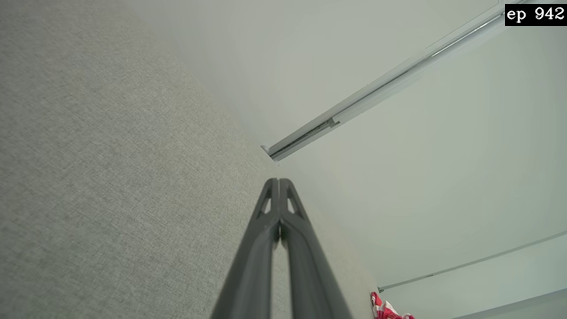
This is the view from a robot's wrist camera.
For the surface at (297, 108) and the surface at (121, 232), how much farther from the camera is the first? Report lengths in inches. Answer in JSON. {"value_in": 22.3}
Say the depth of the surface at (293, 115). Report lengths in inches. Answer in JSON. {"value_in": 28.9}
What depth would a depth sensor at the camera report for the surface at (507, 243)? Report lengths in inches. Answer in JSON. {"value_in": 39.7}
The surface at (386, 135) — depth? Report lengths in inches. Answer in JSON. {"value_in": 29.3}
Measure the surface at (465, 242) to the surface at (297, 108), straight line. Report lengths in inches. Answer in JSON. {"value_in": 41.8}
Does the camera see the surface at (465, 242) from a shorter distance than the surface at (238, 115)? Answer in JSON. {"value": false}
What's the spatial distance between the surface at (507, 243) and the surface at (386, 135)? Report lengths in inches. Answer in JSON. {"value_in": 36.7}
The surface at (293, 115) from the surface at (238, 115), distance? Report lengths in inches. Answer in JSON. {"value_in": 7.4}
